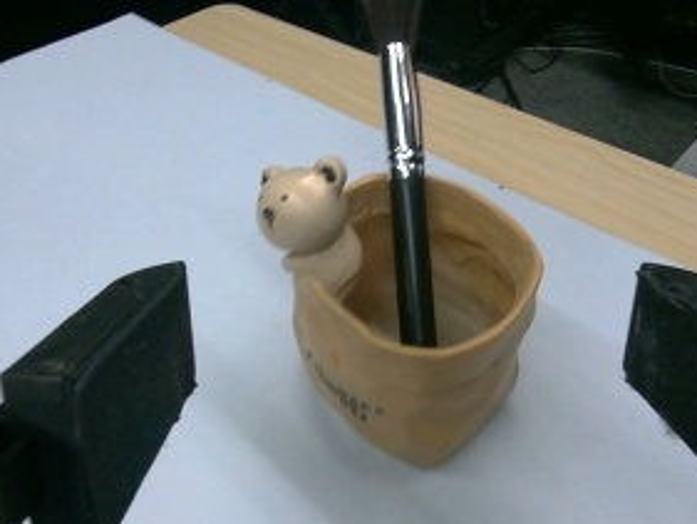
Depth reading at the spot at pixel [204, 465]? Use a full sentence. Relative to the camera, the spot at pixel [204, 465] sits at a depth of 0.202 metres.
Judging from the image, how far is the spot at pixel [462, 433] from the spot at pixel [1, 43]? Use a full sentence. A string stretched from the spot at pixel [462, 433] to the spot at pixel [1, 43] would measure 1.094 metres.
What distance separates the spot at pixel [174, 65] from the camera? Use a full sentence. The spot at pixel [174, 65] appears at a camera distance of 0.426 metres.
The spot at pixel [412, 192] and the spot at pixel [646, 192]: which of them is farther from the lens? Use a full sentence. In terms of distance to the camera, between the spot at pixel [412, 192] and the spot at pixel [646, 192] the larger belongs to the spot at pixel [646, 192].
how much deeper in the frame is the spot at pixel [599, 281] than the spot at pixel [462, 433]
Use a full sentence. Along the optical axis, the spot at pixel [599, 281] is offset behind the spot at pixel [462, 433] by 0.065 metres.
Please report the distance between the lens and the spot at pixel [1, 43]. Use a full sentence. From the viewpoint of this photo, the spot at pixel [1, 43] is 0.949 metres away.
What's the length of the vector from the spot at pixel [174, 65] to the spot at pixel [599, 281]? Use a full sentence. Between the spot at pixel [174, 65] and the spot at pixel [599, 281], the distance is 0.350 metres.
